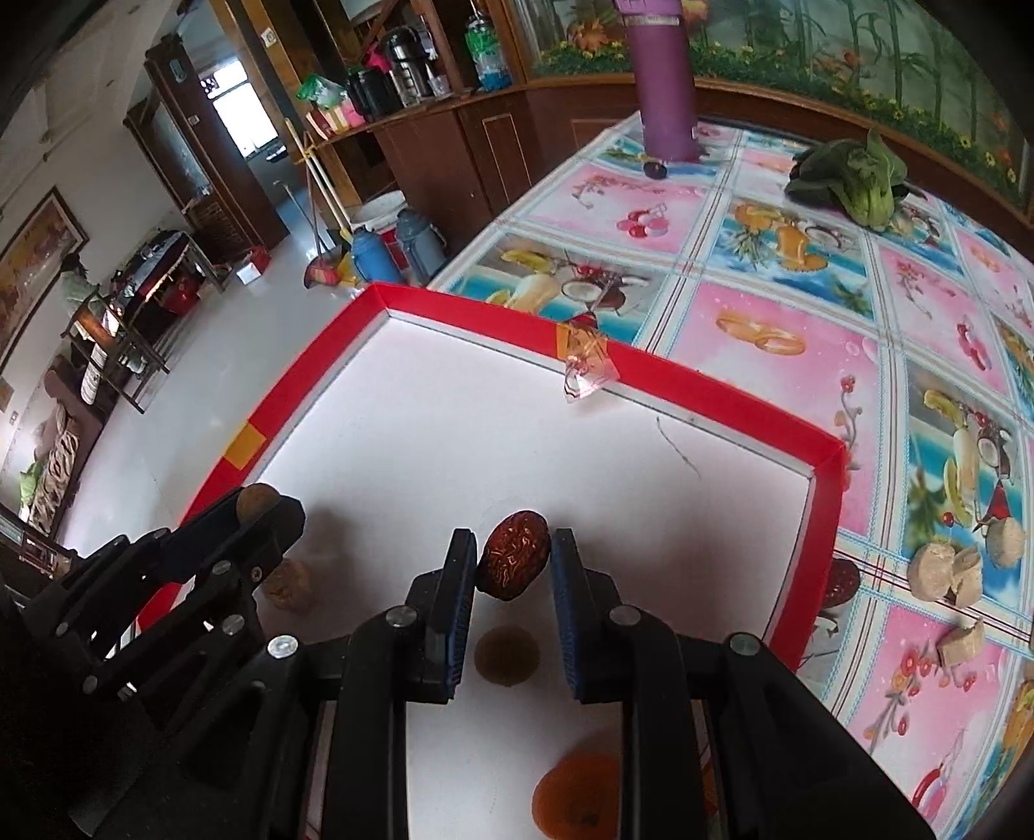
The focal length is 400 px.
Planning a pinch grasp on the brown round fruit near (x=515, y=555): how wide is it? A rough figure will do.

0.02 meters

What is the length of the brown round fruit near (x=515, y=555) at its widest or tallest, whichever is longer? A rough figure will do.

0.03 meters

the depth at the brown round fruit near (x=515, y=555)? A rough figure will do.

0.12 meters

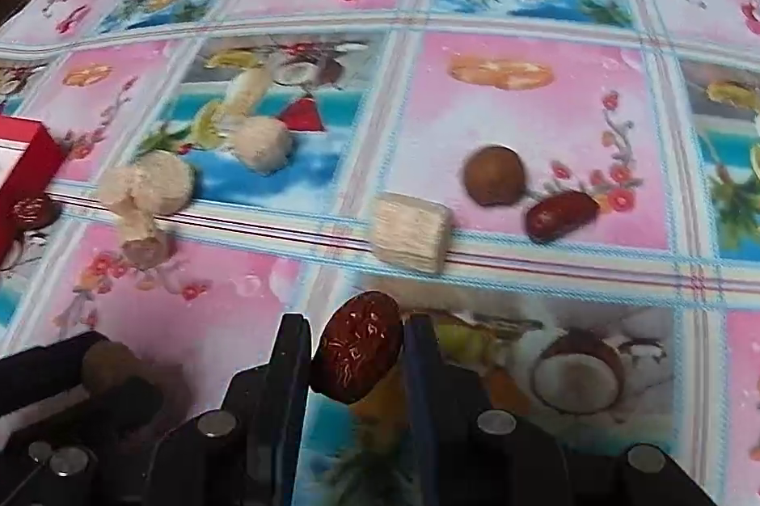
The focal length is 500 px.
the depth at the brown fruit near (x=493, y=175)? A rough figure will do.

0.18 meters

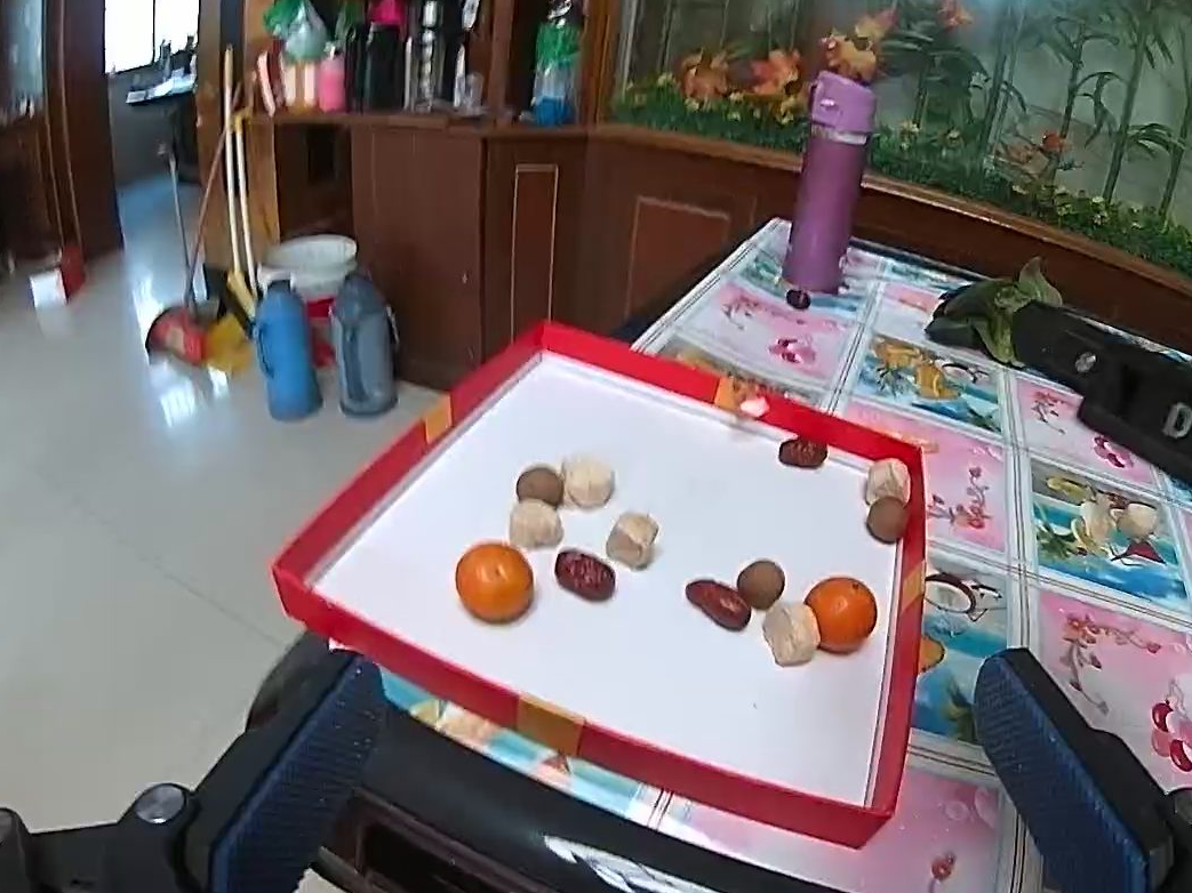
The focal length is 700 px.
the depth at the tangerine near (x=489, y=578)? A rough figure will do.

0.28 meters

